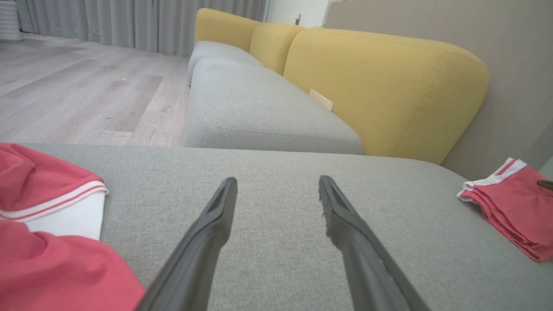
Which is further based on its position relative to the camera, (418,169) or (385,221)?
(418,169)

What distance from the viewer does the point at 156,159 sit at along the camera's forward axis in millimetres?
297

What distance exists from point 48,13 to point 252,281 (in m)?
4.05

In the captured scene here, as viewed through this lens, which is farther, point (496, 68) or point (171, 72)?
point (171, 72)

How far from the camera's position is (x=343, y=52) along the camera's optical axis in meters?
0.93

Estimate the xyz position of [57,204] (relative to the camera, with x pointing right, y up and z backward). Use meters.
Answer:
(-0.206, -0.037, -0.189)

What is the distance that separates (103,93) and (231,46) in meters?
1.42

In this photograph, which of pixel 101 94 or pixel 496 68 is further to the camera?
pixel 101 94

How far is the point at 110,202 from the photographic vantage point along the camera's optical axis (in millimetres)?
209

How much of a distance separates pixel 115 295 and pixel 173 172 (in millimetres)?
165

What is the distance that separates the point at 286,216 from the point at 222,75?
32.77 inches

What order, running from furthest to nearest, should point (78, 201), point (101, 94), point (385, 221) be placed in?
1. point (101, 94)
2. point (385, 221)
3. point (78, 201)

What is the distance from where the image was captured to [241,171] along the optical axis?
1.019 ft

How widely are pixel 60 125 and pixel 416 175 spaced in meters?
1.41

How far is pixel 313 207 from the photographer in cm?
26.6

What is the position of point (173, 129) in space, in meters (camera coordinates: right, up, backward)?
(-0.568, 0.197, -1.156)

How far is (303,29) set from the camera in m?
1.41

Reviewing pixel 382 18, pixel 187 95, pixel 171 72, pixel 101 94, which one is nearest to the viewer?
pixel 382 18

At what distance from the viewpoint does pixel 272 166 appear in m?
0.34

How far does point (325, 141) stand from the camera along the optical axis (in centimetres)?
64.9

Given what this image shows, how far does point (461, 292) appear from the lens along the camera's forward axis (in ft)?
0.69

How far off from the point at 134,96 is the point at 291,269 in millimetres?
1666

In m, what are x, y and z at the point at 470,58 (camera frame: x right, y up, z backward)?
(0.574, 0.315, -0.593)
